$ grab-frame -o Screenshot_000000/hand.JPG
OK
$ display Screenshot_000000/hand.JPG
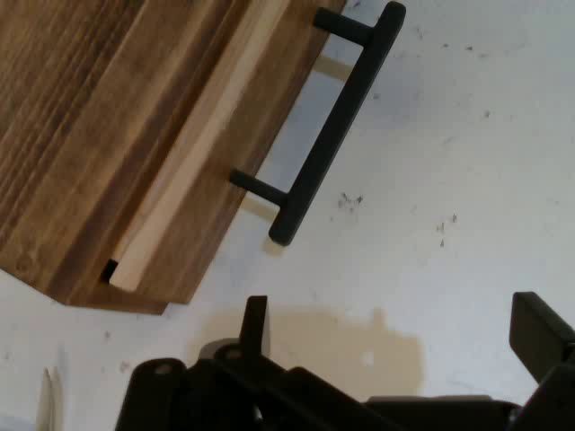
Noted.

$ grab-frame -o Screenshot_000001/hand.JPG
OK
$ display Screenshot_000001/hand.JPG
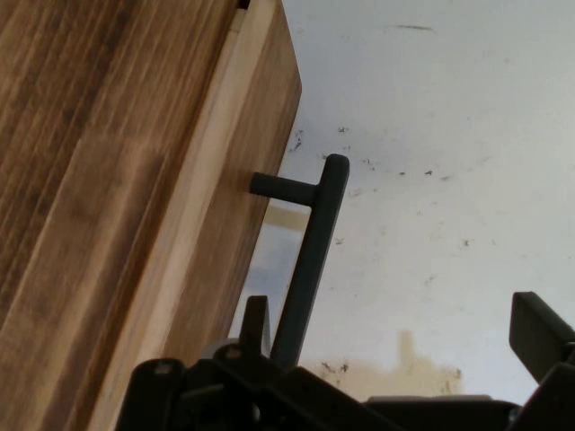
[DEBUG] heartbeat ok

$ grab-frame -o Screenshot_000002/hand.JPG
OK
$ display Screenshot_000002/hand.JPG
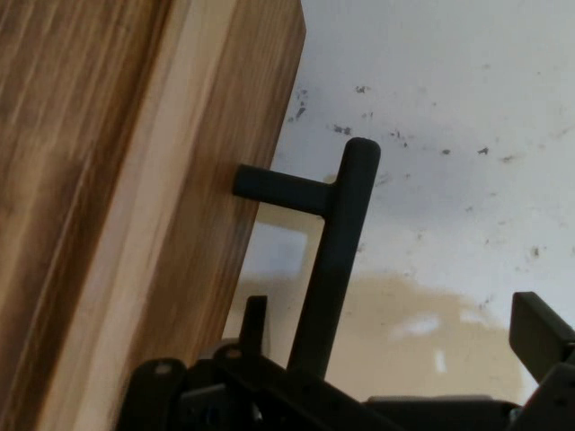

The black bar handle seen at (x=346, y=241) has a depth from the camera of 8 in.
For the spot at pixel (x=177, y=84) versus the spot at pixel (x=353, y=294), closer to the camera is the spot at pixel (x=177, y=84).
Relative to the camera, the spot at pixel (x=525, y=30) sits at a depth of 11 in.
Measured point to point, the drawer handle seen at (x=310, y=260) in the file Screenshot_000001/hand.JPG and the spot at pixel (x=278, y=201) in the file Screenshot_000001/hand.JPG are 4 in apart.
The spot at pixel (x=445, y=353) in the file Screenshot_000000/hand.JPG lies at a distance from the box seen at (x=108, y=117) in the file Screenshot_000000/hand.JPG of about 11 in.
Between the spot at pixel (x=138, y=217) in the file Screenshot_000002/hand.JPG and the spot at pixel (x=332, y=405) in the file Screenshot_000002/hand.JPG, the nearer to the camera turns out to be the spot at pixel (x=332, y=405) in the file Screenshot_000002/hand.JPG.
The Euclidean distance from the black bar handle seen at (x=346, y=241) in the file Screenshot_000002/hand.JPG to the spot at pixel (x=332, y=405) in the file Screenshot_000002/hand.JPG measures 4 in.
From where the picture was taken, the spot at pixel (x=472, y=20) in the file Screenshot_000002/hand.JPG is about 11 in away.
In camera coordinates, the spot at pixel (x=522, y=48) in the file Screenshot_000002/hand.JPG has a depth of 11 in.
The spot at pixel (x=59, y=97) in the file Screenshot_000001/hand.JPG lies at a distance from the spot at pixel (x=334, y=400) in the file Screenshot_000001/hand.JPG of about 9 in.
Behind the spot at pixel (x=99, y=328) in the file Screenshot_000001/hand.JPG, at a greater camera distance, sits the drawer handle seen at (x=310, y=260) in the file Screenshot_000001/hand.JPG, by 2 in.
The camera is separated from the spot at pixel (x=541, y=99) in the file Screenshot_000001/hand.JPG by 15 in.
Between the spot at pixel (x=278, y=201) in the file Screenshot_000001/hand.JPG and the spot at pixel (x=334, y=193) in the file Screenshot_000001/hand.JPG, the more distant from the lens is the spot at pixel (x=278, y=201) in the file Screenshot_000001/hand.JPG.
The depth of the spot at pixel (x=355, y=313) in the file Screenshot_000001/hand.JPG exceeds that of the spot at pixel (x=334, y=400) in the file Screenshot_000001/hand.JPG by 10 in.
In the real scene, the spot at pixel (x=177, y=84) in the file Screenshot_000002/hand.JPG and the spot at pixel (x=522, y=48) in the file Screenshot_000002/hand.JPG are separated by 8 in, point to point.
